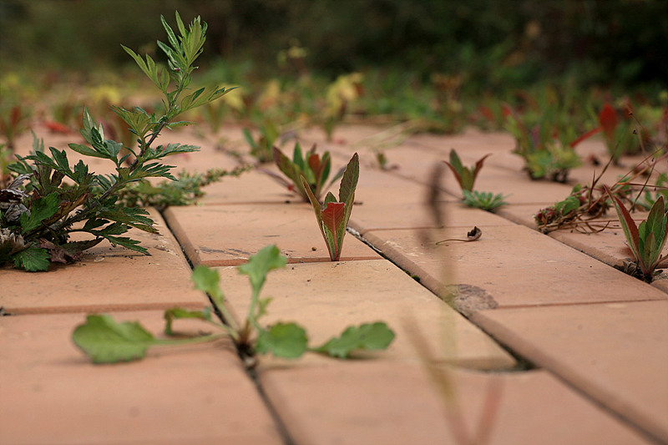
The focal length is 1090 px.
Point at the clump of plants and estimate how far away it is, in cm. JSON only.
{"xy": [242, 336], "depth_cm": 45.8}
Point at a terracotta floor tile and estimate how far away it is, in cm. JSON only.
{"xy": [365, 303], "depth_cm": 51.9}
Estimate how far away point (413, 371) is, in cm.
44.0
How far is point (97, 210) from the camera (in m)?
0.585
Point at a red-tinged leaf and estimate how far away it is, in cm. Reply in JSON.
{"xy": [626, 225], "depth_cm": 56.5}
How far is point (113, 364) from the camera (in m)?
0.446
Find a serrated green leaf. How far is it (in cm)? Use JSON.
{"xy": [112, 340], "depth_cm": 44.6}
